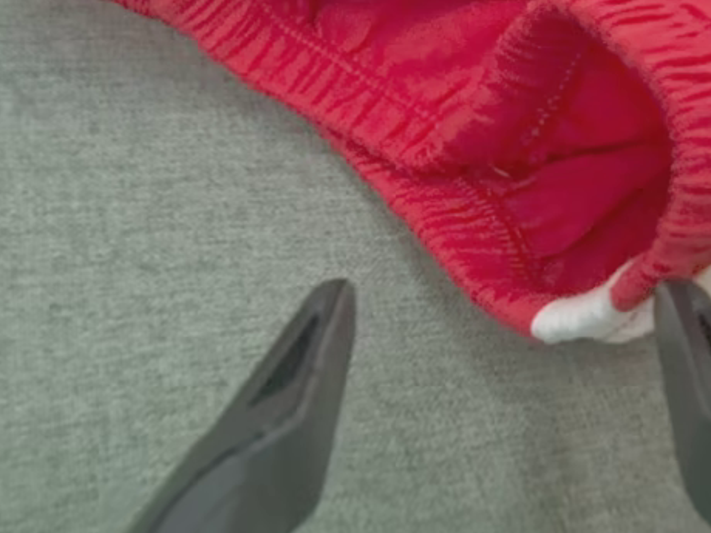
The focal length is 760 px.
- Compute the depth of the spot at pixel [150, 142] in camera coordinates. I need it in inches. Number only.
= 5.4
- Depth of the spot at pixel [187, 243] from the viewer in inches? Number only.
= 5.0
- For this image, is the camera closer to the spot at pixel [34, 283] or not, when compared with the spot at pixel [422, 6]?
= yep
